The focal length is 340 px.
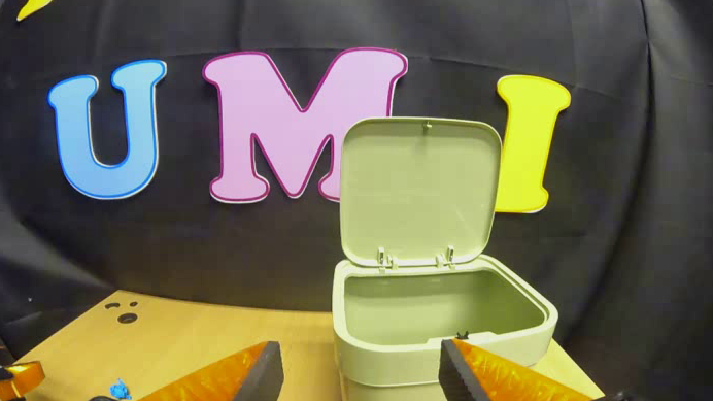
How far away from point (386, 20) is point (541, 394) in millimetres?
585

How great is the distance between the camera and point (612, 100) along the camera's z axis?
0.515m

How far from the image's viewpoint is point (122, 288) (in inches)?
28.03

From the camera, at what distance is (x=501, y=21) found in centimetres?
47.6

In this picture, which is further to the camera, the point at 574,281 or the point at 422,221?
the point at 574,281

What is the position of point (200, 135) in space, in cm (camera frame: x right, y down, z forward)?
(-28.1, -13.4, 54.0)

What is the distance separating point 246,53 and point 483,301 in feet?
1.871

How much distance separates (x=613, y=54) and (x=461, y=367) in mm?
768

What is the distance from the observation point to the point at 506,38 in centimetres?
48.7

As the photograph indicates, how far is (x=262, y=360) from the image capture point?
0.385 feet

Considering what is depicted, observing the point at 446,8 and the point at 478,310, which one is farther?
the point at 446,8

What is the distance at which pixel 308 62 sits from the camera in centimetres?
50.7

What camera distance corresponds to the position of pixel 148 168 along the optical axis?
54.8 centimetres

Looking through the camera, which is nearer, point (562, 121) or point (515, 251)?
point (562, 121)

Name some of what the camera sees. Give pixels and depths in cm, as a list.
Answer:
- bin (409, 381): 21.4 cm

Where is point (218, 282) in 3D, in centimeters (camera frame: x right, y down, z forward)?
(-31.5, 21.3, 69.0)

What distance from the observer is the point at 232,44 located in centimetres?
48.9

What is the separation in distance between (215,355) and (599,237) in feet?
2.916
